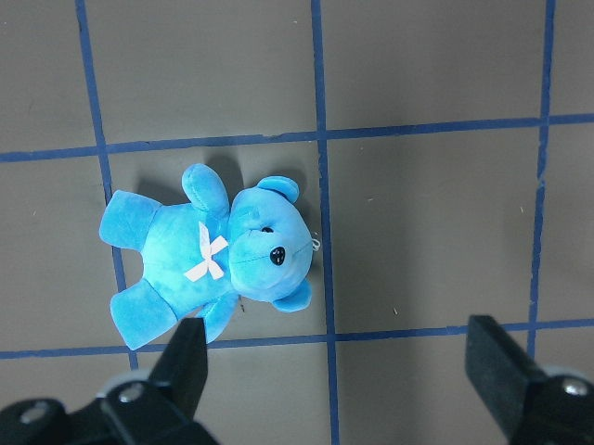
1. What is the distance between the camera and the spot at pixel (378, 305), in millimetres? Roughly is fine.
approx. 489 mm
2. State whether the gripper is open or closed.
It is open.
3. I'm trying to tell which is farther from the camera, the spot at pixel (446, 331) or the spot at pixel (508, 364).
the spot at pixel (446, 331)
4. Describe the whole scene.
A bright blue teddy bear with a white ribbon bow lies on its back on a grey surface, left of centre. The surface is marked with a grid of dark blue lines. Two dark gripper fingers show at the bottom left and bottom right corners.
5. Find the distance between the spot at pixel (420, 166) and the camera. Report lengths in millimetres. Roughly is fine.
approx. 468 mm
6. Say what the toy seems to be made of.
It seems to be made of soft, plush fabric.
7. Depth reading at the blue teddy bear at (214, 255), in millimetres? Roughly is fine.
approx. 421 mm
